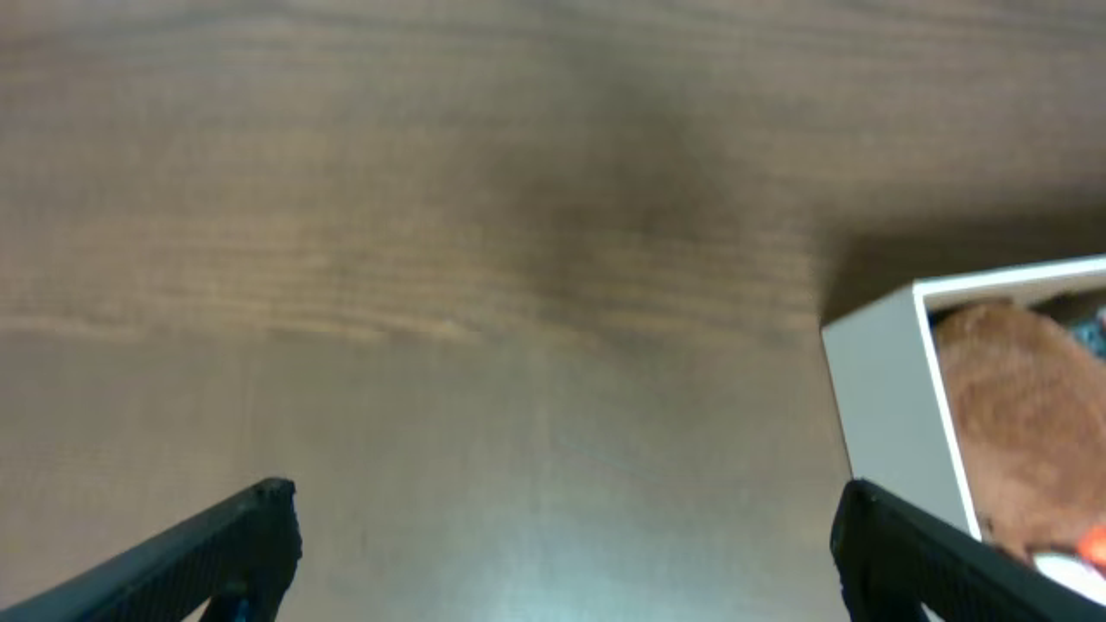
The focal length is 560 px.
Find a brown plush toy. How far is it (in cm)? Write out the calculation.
Pixel: (1023, 377)
Edge pixels: (1011, 306), (1058, 550)
Apparent size = sqrt((1058 - 1011)^2 + (550 - 306)^2) = 248 px
Real size: about 10.6 cm
Depth = focal length * real size / apparent size = 560 * 10.6 / 248 = 23.9 cm
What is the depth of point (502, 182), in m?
0.357
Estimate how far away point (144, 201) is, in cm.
37.7
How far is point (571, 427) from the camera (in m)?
0.321
